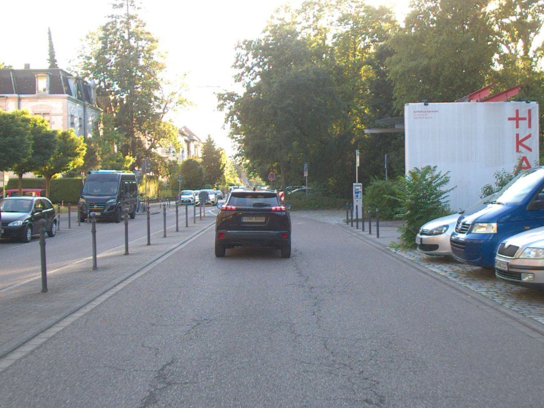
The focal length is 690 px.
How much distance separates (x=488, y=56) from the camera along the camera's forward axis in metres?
32.3

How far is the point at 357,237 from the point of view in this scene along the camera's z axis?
22.7m

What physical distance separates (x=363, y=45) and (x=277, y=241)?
45288mm

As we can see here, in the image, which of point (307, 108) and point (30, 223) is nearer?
point (30, 223)

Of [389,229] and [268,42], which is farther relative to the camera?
[268,42]

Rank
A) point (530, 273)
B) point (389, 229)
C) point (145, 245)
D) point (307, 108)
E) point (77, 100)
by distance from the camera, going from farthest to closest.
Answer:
point (77, 100) > point (307, 108) > point (389, 229) > point (145, 245) > point (530, 273)

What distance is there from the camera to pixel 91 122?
3022 inches

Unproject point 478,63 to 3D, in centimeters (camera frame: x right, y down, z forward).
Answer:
(930, -605, 3074)

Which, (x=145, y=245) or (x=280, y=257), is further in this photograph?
(x=145, y=245)

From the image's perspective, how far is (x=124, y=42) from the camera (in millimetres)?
80164

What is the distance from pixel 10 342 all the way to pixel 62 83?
6621 centimetres

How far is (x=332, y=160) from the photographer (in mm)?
49513

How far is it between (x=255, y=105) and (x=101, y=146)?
27.6 metres

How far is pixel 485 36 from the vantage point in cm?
3054

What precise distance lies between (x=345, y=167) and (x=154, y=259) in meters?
35.6

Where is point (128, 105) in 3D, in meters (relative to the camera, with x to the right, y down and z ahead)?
(-16.30, -10.70, 78.77)

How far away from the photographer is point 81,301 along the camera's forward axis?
370 inches

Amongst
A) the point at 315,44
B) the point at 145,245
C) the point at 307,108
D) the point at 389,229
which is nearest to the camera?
the point at 145,245

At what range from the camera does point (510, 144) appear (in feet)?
67.6

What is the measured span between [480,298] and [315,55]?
50305 mm

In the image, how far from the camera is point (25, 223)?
76.2 feet

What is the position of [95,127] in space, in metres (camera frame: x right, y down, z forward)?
(-20.11, -8.34, 79.05)

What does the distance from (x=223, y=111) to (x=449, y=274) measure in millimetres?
40197
